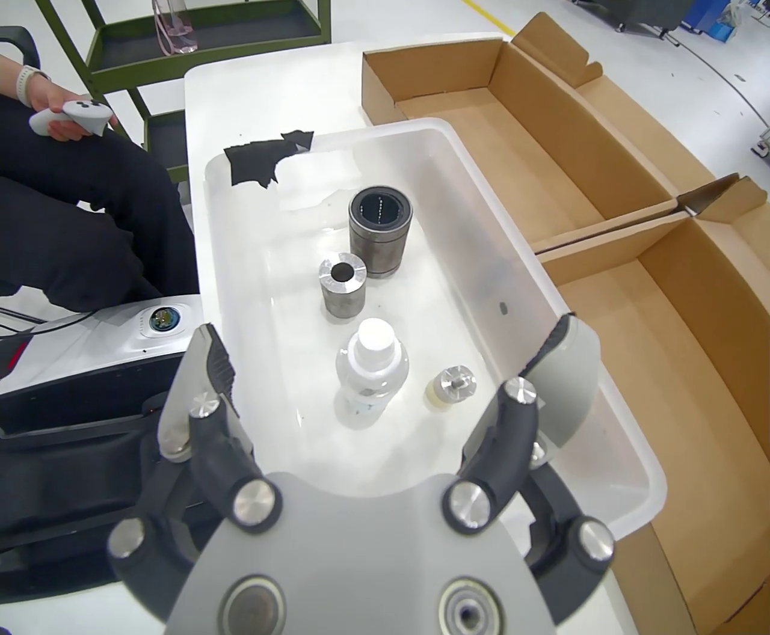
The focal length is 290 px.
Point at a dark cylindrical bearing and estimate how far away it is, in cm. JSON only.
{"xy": [380, 233], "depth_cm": 21.7}
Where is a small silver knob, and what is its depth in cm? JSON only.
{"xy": [456, 385], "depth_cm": 19.4}
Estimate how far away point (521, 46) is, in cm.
38.2
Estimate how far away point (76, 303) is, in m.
0.460
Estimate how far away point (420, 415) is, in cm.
22.9
